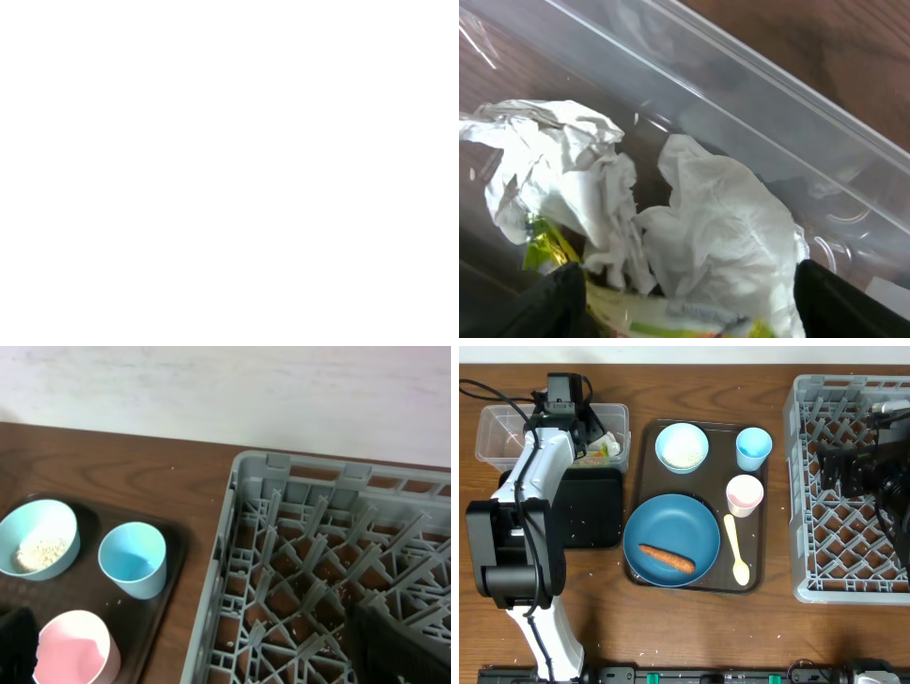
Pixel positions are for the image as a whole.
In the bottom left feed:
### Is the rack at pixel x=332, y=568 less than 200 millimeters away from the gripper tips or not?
no

